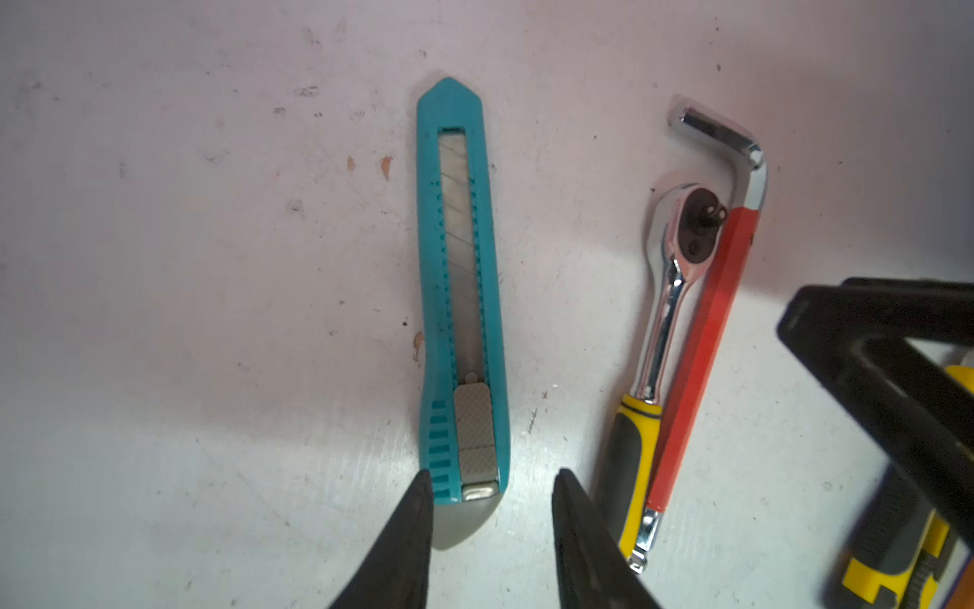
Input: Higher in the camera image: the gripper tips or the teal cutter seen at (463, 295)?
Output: the teal cutter seen at (463, 295)
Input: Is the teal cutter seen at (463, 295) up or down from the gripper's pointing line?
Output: up
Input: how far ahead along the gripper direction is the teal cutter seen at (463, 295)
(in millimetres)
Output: about 54 mm
